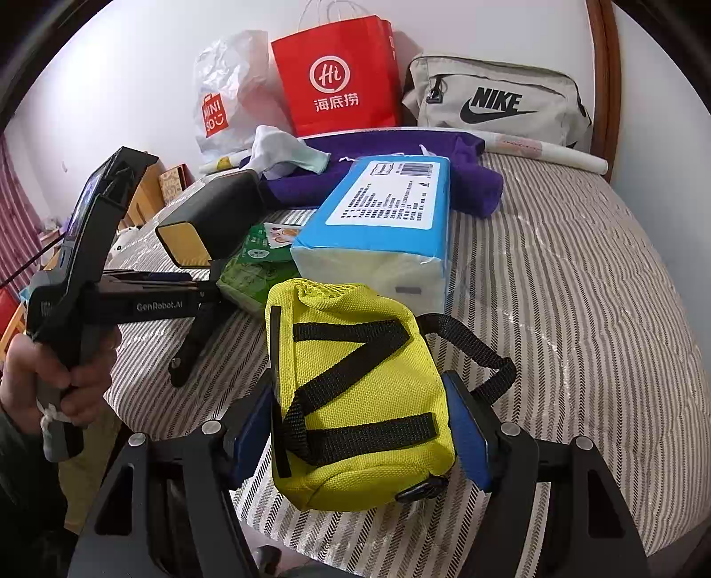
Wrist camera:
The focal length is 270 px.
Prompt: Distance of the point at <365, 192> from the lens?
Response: around 18.5 cm

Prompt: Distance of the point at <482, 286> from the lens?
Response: around 18.9 cm

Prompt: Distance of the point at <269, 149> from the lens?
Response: around 32.4 cm

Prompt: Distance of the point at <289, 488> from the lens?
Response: around 8.1 cm

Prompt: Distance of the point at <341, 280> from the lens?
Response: around 16.3 cm

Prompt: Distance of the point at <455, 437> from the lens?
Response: around 8.7 cm

